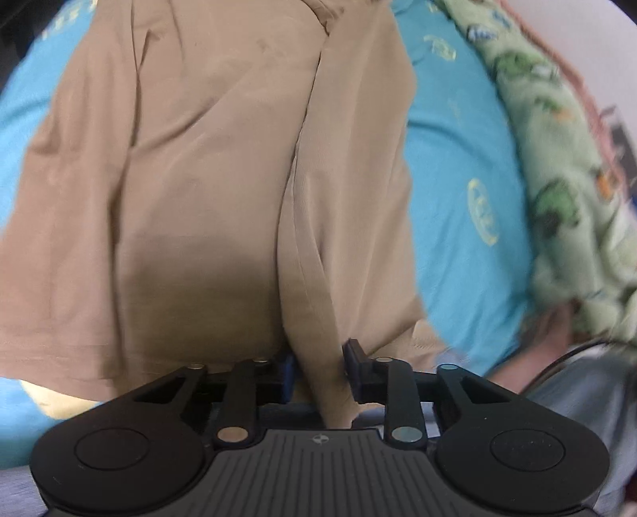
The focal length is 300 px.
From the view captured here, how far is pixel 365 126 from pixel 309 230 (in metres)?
0.09

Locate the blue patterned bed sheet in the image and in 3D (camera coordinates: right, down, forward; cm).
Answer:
[457,179], at (15.0, -10.9, 29.3)

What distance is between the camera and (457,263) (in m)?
0.27

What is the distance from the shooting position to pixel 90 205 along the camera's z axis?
11.9 cm

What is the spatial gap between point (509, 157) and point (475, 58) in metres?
0.29

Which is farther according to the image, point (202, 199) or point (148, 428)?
point (202, 199)

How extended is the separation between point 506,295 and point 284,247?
0.962 feet

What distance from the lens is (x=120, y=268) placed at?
0.13 m

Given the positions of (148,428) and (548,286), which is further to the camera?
(548,286)

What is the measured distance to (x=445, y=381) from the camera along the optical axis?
82 millimetres

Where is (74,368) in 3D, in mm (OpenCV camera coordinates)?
(-127, 46, 107)

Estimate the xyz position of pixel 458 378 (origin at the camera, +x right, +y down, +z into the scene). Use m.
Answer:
(0.043, 0.032, 0.083)

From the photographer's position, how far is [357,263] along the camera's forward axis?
0.16 metres

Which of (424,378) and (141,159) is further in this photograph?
(141,159)

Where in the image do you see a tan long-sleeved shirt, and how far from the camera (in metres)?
[207, 167], 0.145 metres

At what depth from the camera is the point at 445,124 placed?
0.31 metres

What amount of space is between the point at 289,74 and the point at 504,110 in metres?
0.51

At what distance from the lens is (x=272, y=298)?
0.484 feet

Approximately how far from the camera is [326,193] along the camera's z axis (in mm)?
154
